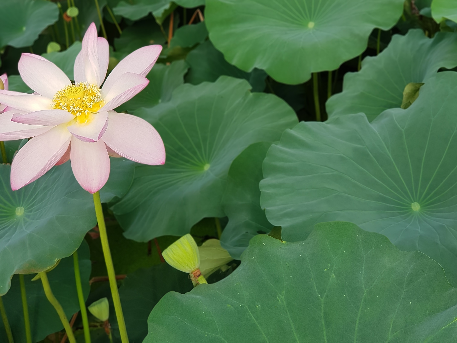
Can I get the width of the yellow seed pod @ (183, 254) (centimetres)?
4.5 cm
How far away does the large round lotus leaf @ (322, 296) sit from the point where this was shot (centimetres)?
80.3 cm
